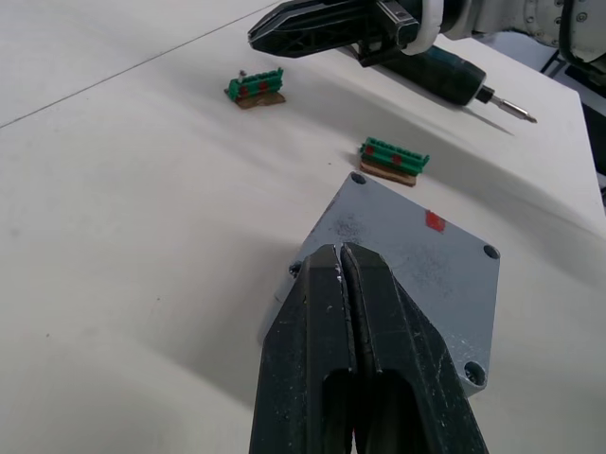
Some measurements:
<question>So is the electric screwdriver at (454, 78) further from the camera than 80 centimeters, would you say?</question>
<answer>No.</answer>
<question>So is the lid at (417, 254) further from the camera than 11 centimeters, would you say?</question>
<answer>Yes.</answer>
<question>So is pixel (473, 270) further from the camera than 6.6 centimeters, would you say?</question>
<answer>Yes.</answer>
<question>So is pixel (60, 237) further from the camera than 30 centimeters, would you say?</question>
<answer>No.</answer>
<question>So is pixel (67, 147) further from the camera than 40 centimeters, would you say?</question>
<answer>No.</answer>
